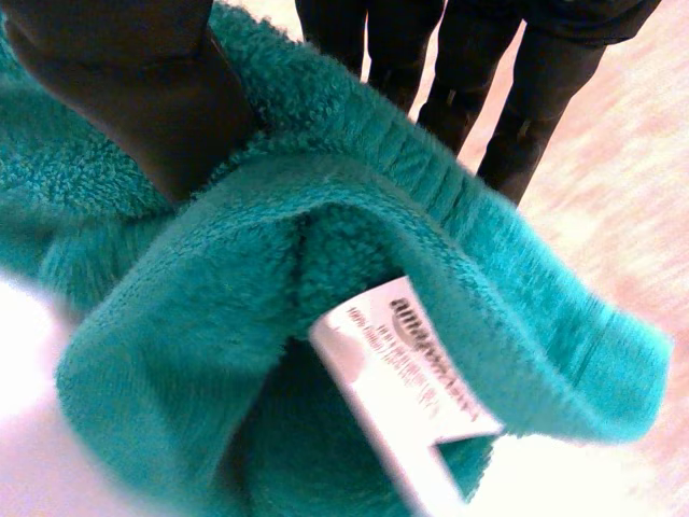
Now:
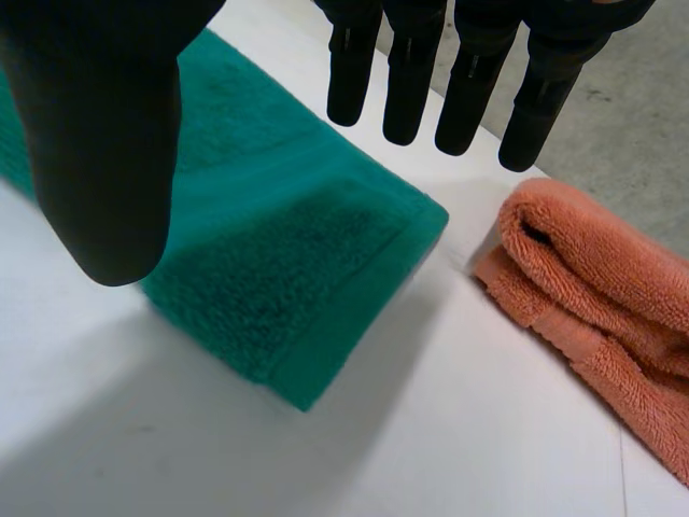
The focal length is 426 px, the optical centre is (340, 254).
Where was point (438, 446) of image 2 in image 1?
out of view
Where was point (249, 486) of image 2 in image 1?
out of view
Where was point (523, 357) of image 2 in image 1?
out of view
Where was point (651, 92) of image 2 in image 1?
out of view
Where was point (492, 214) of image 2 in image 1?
out of view
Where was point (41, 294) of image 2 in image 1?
out of view
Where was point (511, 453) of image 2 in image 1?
out of view
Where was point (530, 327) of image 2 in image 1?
out of view
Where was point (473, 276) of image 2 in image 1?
out of view
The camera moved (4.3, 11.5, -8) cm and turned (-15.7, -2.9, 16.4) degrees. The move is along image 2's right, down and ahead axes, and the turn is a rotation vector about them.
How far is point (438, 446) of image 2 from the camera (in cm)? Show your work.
Same point in image 1: out of view, so can't triangulate
Depth: about 15.5 cm
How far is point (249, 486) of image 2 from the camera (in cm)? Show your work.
Same point in image 1: out of view, so can't triangulate
Depth: about 11.5 cm
